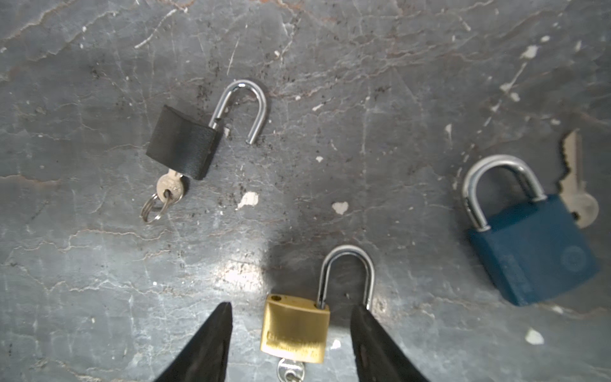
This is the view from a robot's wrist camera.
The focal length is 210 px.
> Sliding a ruler held flat across the picture from its bottom edge upward, which of the padlock seen at column 533, row 251 or the shackle seen at column 510, row 162 does the ruler reach first?
the padlock
> From the middle of the image, which direction, right or left, should a sideways sweep go so that it reaches the border having never met the padlock seen at column 533, row 251?
left
> Which direction in the picture, right or left, would the shackle seen at column 510, row 162 travel if it were pushed directly toward the gripper?
left
